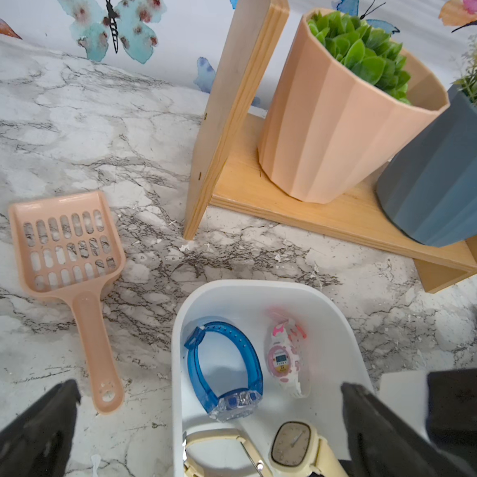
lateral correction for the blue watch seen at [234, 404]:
Right.
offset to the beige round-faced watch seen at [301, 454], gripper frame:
Right: 0.05 m, down: 0.09 m, forward: 0.03 m.
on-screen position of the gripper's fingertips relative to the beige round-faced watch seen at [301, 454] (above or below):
Above.
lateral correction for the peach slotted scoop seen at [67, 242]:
Left.
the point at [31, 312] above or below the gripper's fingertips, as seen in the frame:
Above.
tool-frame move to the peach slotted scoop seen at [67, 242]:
Left: 0.14 m, down: 0.04 m, forward: 0.19 m.
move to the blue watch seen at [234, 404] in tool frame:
Right: 0.02 m, down: 0.12 m, forward: 0.08 m.
